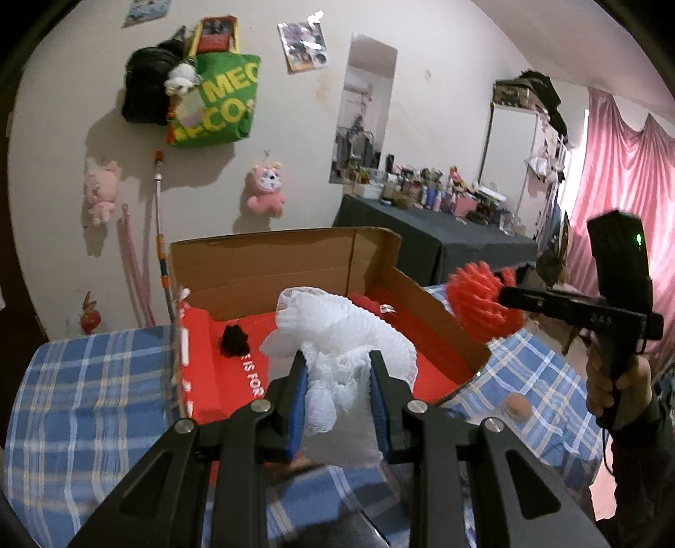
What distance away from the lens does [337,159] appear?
3.854 feet

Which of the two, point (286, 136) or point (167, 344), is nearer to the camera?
point (167, 344)

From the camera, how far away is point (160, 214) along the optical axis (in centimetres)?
80.9

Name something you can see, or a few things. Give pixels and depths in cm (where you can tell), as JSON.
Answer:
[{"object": "green bag", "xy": [219, 101], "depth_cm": 63.4}, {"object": "dark-clothed table", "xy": [442, 240], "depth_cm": 84.3}, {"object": "open red cardboard box", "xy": [270, 269], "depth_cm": 37.4}, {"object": "small brown ball", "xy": [517, 405], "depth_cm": 20.9}, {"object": "white mesh bath puff", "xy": [337, 333]}, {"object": "blue plaid cover", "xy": [84, 400]}]

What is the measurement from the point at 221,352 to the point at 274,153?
100.3cm

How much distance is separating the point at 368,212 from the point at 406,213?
0.564 feet

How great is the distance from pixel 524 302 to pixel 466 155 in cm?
190.4

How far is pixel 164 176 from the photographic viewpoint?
82.2 centimetres

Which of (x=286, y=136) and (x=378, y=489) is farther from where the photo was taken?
(x=286, y=136)

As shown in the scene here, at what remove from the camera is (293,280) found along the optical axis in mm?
404

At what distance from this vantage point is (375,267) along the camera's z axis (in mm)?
470

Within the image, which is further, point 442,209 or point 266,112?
point 442,209

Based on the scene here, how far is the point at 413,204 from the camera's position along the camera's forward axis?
127.5 centimetres

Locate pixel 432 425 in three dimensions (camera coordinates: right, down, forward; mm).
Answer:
(28, 39, 65)

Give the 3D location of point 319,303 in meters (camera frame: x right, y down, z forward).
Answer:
(-0.009, 0.005, 0.129)

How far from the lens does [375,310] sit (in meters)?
0.41

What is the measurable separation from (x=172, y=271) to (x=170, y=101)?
77.3cm

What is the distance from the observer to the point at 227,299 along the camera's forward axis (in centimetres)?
36.1
